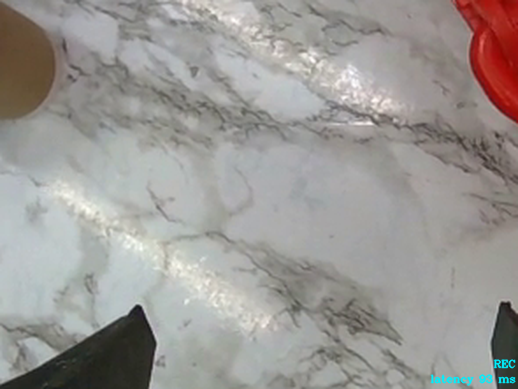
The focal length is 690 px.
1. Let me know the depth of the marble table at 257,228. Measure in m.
0.428 meters
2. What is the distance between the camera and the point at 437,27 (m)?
0.397 meters
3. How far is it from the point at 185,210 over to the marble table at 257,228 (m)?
0.048 meters
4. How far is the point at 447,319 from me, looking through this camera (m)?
0.391 meters
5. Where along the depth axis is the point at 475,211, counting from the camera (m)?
0.387 meters
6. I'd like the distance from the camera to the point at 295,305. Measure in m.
0.419 meters
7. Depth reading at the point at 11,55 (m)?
0.405 meters
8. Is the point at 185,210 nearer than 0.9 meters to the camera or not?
Yes
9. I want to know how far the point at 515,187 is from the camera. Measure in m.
0.381 meters
